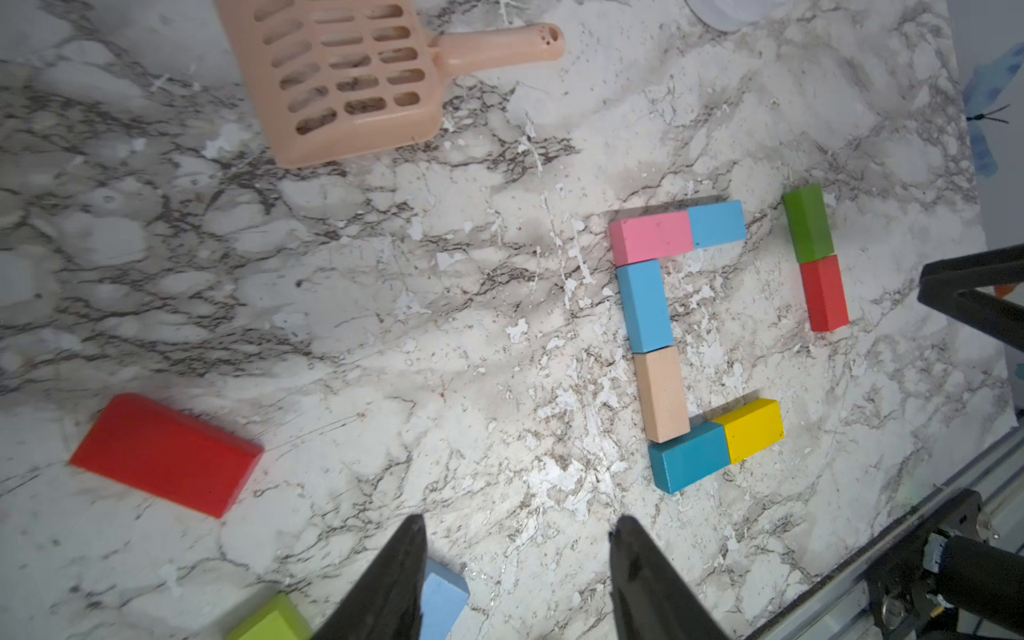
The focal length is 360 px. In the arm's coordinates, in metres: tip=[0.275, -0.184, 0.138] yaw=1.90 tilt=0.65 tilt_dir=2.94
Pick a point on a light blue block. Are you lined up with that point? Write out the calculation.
Light blue block: pixel (716, 223)
Going straight down, the gripper lands at: (440, 433)
Error right in the image ≈ 0.204 m
Error up in the image ≈ 0.137 m
Image right, in the arm's axes = (cos(yaw), sin(yaw)) = (cos(1.90), sin(1.90)) = (-0.323, 0.946)
Image up, in the arm's axes = (-sin(yaw), cos(yaw)) = (-0.946, -0.323)
Move = error right × image right + error up × image up = 0.204 × (-0.323, 0.946) + 0.137 × (-0.946, -0.323) = (-0.195, 0.149) m
Target = tip + move = (0.275, -0.184) + (-0.195, 0.149) = (0.080, -0.035) m
Length of the move = √((-0.195)² + 0.149²) = 0.245 m
Lined up (within 0.02 m)? 0.245 ≥ 0.02, so no
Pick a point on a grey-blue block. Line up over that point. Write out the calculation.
Grey-blue block: pixel (641, 287)
Going straight down, the gripper lands at: (440, 433)
Error right in the image ≈ 0.135 m
Error up in the image ≈ 0.087 m
Image right, in the arm's axes = (cos(yaw), sin(yaw)) = (cos(1.90), sin(1.90)) = (-0.323, 0.946)
Image up, in the arm's axes = (-sin(yaw), cos(yaw)) = (-0.946, -0.323)
Move = error right × image right + error up × image up = 0.135 × (-0.323, 0.946) + 0.087 × (-0.946, -0.323) = (-0.126, 0.100) m
Target = tip + move = (0.275, -0.184) + (-0.126, 0.100) = (0.149, -0.084) m
Length of the move = √((-0.126)² + 0.100²) = 0.161 m
Lined up already (within 0.02 m)? 0.161 ≥ 0.02, so no
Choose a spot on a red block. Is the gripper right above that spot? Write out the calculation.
Red block: pixel (147, 447)
Going straight down, the gripper lands at: (440, 433)
Error right in the image ≈ -0.130 m
Error up in the image ≈ 0.006 m (measured in the arm's xy plane; from this camera angle, the point appears below the landing spot)
Image right, in the arm's axes = (cos(yaw), sin(yaw)) = (cos(1.90), sin(1.90)) = (-0.323, 0.946)
Image up, in the arm's axes = (-sin(yaw), cos(yaw)) = (-0.946, -0.323)
Move = error right × image right + error up × image up = -0.130 × (-0.323, 0.946) + 0.006 × (-0.946, -0.323) = (0.036, -0.125) m
Target = tip + move = (0.275, -0.184) + (0.036, -0.125) = (0.311, -0.309) m
Length of the move = √(0.036² + (-0.125)²) = 0.130 m
Lined up (within 0.02 m)? 0.130 ≥ 0.02, so no
